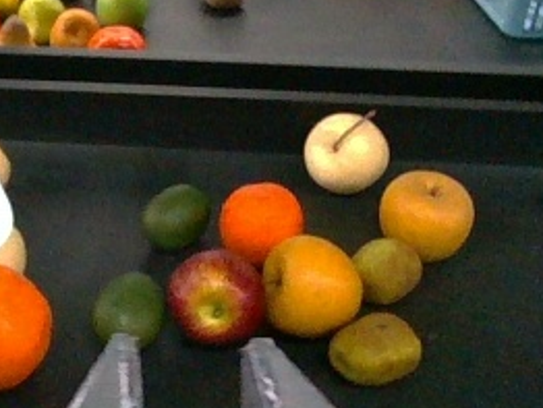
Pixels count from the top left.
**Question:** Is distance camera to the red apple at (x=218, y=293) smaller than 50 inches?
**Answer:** Yes

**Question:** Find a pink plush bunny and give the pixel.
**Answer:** I don't see the pink plush bunny anywhere in the frame.

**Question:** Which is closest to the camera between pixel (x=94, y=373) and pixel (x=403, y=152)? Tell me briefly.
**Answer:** It's pixel (x=94, y=373).

